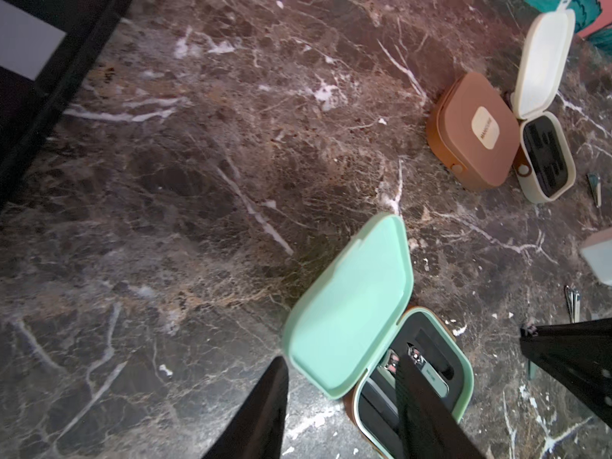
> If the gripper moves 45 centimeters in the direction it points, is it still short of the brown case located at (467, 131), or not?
No.
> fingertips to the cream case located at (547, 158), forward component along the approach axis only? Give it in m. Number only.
0.30
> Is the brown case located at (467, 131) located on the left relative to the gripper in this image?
No.
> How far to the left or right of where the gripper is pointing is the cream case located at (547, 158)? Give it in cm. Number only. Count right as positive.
30
